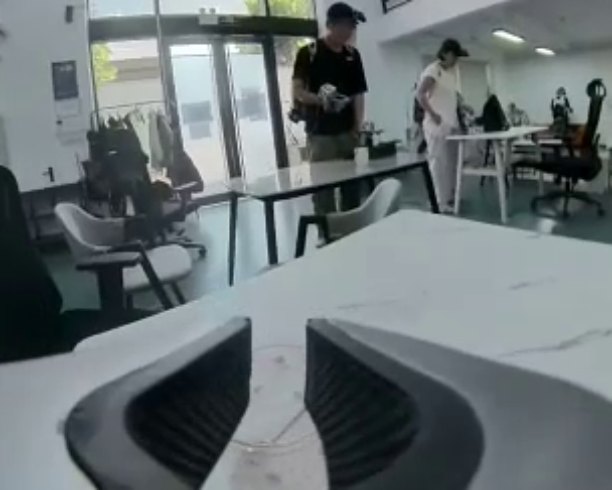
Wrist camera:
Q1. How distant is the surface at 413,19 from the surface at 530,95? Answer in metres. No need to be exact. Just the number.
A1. 3.5

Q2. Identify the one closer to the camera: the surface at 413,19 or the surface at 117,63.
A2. surface at 117,63

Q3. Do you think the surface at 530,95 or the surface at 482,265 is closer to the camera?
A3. surface at 482,265

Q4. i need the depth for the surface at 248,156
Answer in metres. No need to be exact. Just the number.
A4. 4.4

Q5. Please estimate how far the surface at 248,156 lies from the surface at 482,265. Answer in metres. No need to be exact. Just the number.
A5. 4.3

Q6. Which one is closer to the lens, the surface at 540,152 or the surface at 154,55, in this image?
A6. surface at 540,152

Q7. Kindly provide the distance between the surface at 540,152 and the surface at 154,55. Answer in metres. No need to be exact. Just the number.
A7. 4.8

